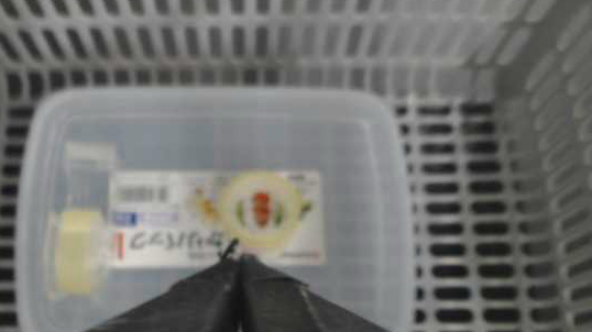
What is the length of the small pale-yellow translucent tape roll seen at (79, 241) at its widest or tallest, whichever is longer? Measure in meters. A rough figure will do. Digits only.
0.04
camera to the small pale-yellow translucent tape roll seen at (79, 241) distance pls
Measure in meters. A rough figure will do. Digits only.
0.32
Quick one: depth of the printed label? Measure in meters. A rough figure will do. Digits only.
0.36
